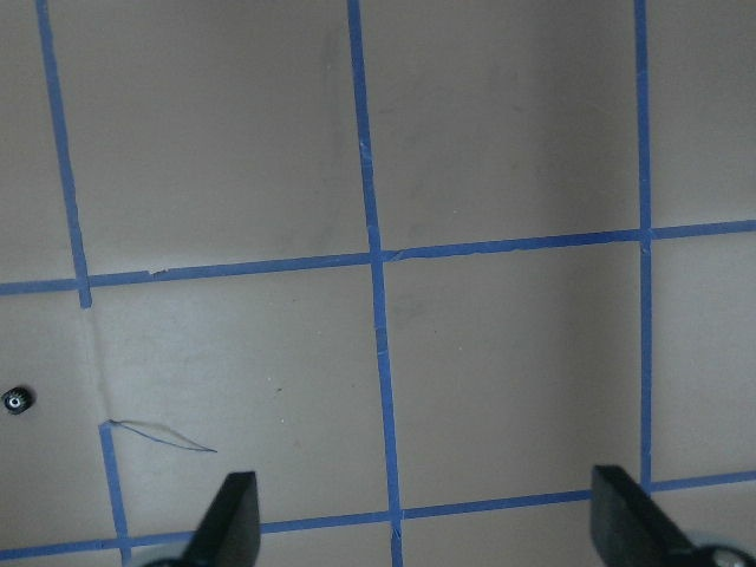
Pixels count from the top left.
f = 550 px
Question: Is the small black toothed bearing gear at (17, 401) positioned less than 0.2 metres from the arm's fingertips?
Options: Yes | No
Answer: No

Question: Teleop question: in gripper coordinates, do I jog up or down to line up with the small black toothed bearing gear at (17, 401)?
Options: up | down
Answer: down

